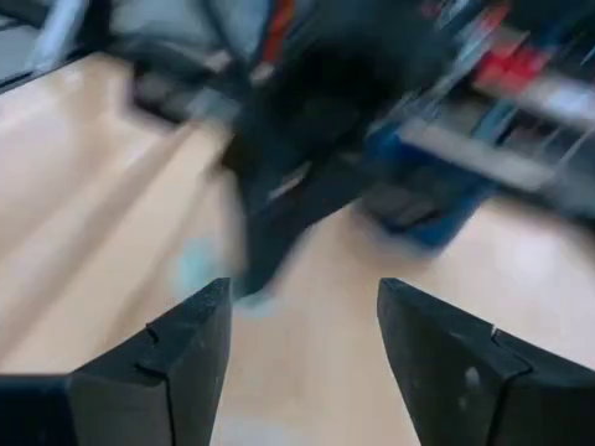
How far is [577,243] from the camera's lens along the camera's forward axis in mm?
558

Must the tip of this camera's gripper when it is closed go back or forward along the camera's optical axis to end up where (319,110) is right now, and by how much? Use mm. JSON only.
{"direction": "forward", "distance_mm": 79}

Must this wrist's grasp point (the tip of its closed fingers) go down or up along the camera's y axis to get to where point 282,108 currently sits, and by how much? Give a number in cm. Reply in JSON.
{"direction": "up", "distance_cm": 7.3}

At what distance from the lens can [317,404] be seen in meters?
0.238

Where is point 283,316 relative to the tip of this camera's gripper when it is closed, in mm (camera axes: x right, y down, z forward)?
(-12, 46, 172)

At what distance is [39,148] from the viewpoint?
0.331 m

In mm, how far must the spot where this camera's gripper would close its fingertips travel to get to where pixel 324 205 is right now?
86

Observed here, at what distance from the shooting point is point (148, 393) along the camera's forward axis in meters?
0.050

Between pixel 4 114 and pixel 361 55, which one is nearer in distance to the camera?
pixel 361 55

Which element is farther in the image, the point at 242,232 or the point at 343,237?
the point at 343,237

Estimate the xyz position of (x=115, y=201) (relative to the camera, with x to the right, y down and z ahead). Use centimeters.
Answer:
(-14.8, -1.8, 31.3)

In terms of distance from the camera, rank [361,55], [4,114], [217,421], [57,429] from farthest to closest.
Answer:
[4,114] > [217,421] > [361,55] > [57,429]

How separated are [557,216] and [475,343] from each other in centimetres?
61.5

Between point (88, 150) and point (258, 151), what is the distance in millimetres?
247

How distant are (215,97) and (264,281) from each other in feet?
0.306

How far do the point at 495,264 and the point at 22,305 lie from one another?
432 mm

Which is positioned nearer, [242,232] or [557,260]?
[242,232]

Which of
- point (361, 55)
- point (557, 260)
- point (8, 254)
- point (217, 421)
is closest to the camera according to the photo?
point (361, 55)

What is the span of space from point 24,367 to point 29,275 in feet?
0.210

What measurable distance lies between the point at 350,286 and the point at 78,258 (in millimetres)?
206

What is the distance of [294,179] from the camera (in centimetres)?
18.7

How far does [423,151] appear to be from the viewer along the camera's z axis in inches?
15.20

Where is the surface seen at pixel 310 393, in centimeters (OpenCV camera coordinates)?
(0.7, 10.4, 24.2)

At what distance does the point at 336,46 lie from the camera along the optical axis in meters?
0.169

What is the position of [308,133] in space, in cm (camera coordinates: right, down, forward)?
(0.4, -4.2, 18.8)

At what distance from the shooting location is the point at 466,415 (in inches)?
2.72

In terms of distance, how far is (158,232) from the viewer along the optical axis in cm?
30.3
